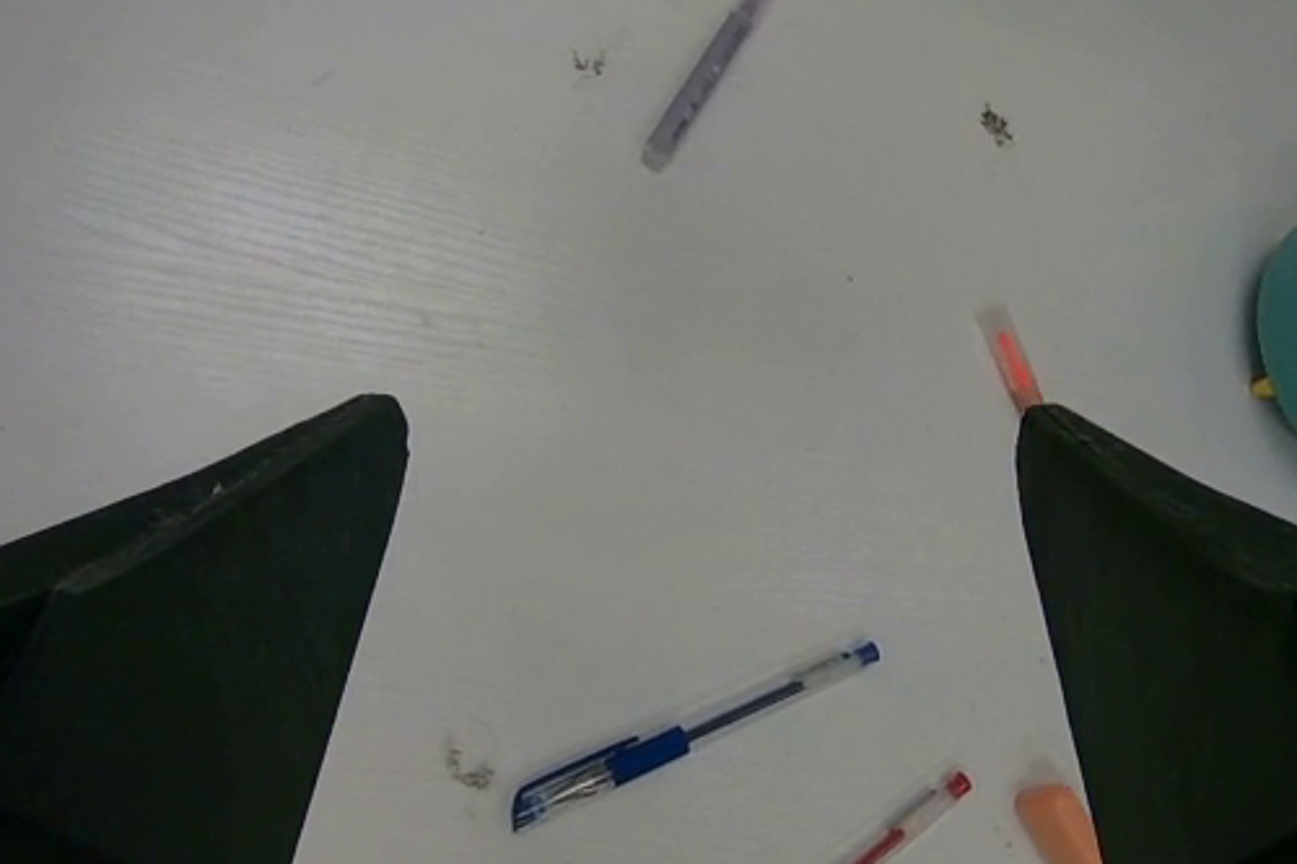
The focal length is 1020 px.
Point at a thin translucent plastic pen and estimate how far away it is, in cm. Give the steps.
Pixel: (605, 769)
Endpoints: (512, 810), (878, 651)
Apparent size = √((878 - 512)² + (810 - 651)²) = 399 px
Actual size ≈ 14.8 cm
Distance = focal length × actual size / apparent size = 1020 × 14.8 / 399 = 37.8 cm
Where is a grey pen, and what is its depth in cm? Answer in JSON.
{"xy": [704, 79], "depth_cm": 43.4}
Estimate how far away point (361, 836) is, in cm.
32.5
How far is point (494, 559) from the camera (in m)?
0.360
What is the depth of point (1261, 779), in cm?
7.9
